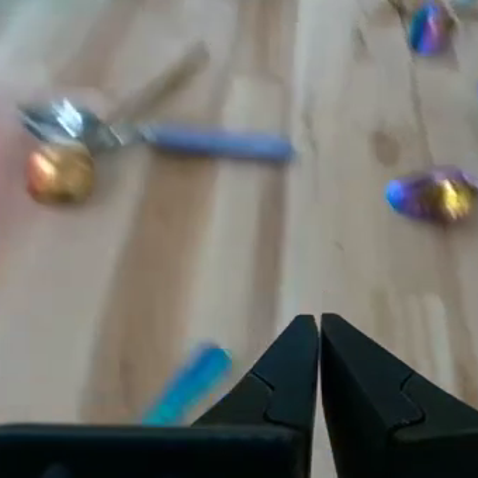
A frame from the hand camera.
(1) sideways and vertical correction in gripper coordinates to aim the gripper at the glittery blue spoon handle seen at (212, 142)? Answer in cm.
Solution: left 5.3 cm; up 2.5 cm
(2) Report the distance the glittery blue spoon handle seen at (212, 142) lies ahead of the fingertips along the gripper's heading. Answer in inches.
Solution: 7.7 in
